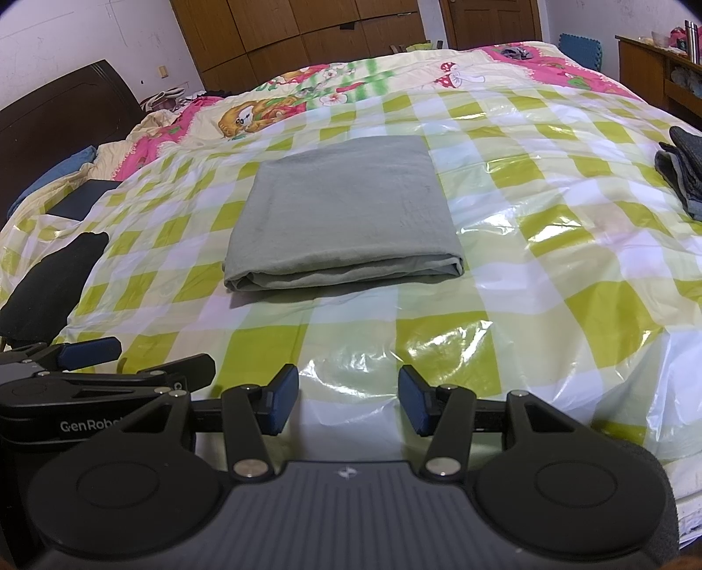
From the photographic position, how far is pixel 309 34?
5.652 ft

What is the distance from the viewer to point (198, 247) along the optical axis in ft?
1.165

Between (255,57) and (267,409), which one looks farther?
(255,57)

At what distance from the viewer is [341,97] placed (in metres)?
0.638

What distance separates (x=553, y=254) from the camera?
21.0 centimetres

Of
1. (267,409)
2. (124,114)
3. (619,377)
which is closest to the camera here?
(267,409)

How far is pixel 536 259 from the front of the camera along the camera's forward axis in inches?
8.48

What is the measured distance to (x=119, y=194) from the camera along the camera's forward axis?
63.4cm

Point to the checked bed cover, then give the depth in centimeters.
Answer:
[505,315], 18.2 centimeters

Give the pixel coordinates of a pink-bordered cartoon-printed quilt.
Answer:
[334, 92]

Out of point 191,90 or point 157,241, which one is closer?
point 157,241

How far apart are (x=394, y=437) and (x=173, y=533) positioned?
0.130 metres

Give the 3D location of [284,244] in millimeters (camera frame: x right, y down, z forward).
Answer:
(-50, -41, 259)

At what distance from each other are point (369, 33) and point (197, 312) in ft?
7.647

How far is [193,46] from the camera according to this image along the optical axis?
5.703 feet

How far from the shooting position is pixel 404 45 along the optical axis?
176.0cm

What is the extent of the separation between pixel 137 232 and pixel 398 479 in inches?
21.27

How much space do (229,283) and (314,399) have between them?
13.3cm

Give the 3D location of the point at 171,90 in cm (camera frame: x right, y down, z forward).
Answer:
(-99.0, -115.3, 138.0)
